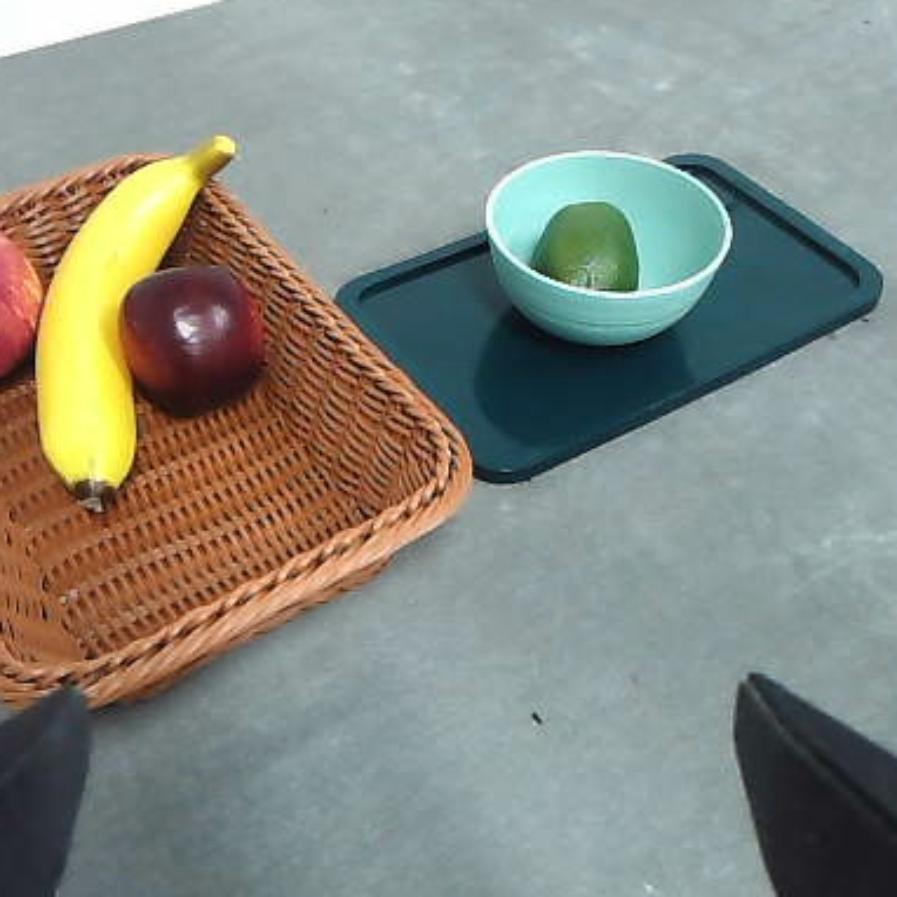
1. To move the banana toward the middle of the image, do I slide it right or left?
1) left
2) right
2) right
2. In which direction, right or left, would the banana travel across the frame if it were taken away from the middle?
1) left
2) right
1) left
